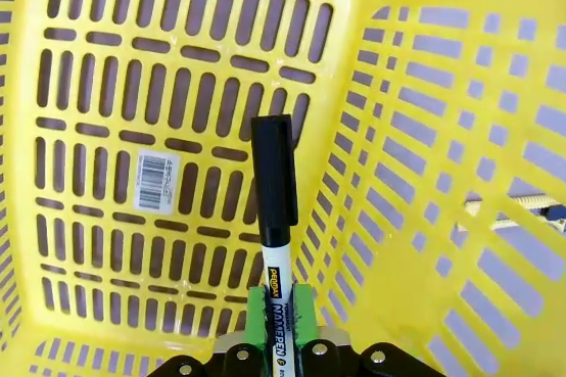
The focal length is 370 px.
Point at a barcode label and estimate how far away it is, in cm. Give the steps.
Position in the image: (158, 179)
Edges: (137, 179), (175, 185)
Size in pixels = √((175 − 137)² + (185 − 179)²) = 38 px
True size ≈ 2.3 cm
Distance = focal length × true size / size in pixels = 370 × 2.3 / 38 = 22.4 cm
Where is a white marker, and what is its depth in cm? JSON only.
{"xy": [275, 225], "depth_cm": 13.5}
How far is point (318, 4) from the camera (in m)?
0.178
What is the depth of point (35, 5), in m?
0.166
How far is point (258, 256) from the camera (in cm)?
24.2
